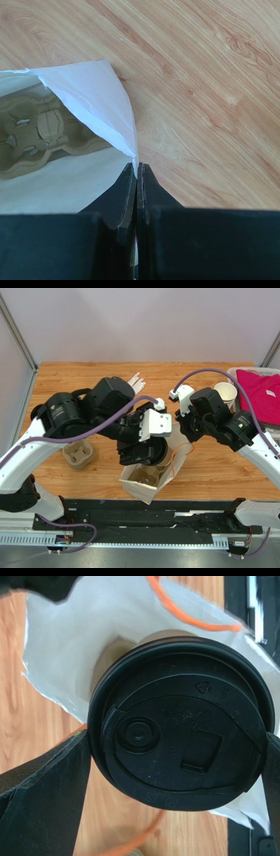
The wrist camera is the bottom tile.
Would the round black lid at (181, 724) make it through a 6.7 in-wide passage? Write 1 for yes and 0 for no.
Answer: 1
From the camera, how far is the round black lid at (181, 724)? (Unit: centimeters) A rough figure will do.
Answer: 13
